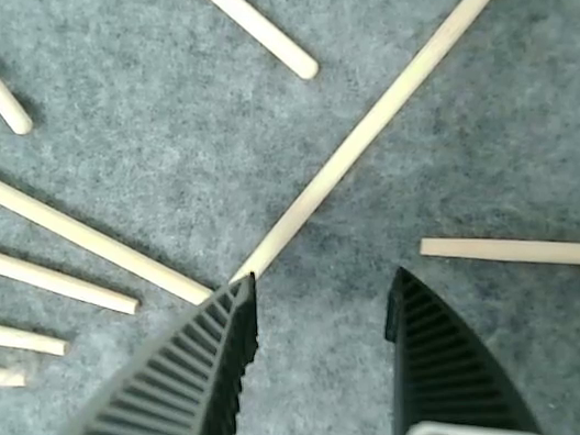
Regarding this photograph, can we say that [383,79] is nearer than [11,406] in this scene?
Yes

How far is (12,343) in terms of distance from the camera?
0.498 ft

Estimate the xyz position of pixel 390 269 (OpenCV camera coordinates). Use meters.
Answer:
(0.028, 0.015, 0.137)

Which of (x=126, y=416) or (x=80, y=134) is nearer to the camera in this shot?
(x=126, y=416)

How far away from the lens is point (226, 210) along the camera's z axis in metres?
0.142

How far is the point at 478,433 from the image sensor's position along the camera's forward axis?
0.074m

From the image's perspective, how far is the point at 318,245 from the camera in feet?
0.456

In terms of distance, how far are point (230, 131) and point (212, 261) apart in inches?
1.48

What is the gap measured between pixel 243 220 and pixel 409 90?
2.25 inches

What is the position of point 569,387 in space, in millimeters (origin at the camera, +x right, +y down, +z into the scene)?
(76, 46, 132)

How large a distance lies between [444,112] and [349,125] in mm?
25

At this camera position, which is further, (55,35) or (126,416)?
(55,35)

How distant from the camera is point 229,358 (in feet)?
0.327

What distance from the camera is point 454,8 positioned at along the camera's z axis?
0.130 meters

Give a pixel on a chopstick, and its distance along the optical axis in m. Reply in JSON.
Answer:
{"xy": [372, 123], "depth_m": 0.132}

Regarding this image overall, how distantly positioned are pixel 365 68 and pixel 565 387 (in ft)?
0.335

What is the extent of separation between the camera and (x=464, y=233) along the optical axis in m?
0.133

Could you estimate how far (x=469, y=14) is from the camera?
5.00 inches
